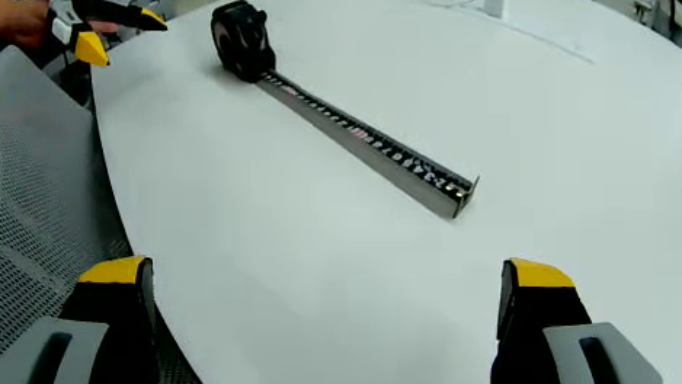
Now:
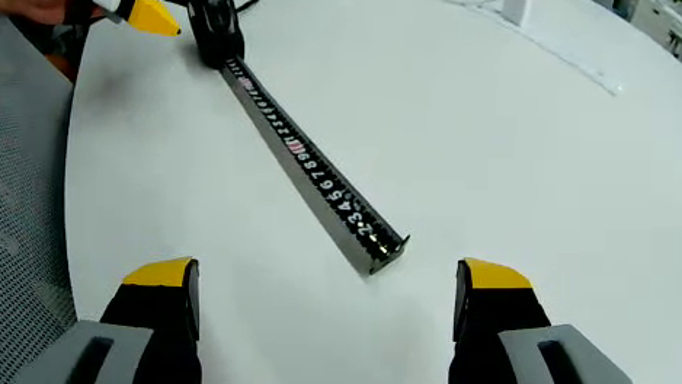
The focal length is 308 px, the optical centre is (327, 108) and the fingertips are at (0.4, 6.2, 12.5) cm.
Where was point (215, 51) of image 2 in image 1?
[251, 66]
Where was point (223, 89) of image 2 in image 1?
[265, 99]
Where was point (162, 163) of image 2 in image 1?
[220, 170]
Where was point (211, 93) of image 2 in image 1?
[254, 104]
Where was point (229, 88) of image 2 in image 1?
[272, 97]
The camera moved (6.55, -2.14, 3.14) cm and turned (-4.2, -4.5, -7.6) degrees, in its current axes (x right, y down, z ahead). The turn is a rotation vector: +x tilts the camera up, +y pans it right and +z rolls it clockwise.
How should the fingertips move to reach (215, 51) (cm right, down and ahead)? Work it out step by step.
In image 1: (251, 66)
Lens distortion: small
Corrected for the turn = (251, 66) rotated by (4.2, 4.5, 7.6) degrees = (283, 35)
Disparity in x = 283 - 215 = 68 px
Pixels from centre = 283 - 327 = -44 px
Depth = (focal length × move right - pixels from centre × move ahead) / disparity = (308 × 6.55 - (-44) × 3.14) / 68 = (2017.4 - (-138.16)) / 68 = 2155.56 / 68 = 31.7 cm
Right of the camera ≈ -12.2 cm
Down from the camera ≈ -6.3 cm
Offset = (right, down, depth) - fingertips = (-12.2, -6.3, 31.7) - (0.4, 6.2, 12.5) = (-12.6, -12.5, 19.2) cm
Would closing now pinch that exact spot? no
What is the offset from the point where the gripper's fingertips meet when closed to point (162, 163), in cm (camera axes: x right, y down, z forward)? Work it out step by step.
In image 1: (220, 170)
Lens distortion: too large to triangulate
Estimated depth ≈ 21.1 cm
Right of the camera ≈ -12.8 cm
Down from the camera ≈ 4.2 cm
Offset = (right, down, depth) - fingertips = (-12.8, 4.2, 21.1) - (0.4, 6.2, 12.5) = (-13.2, -2.0, 8.6) cm
Would closing now pinch that exact spot? no
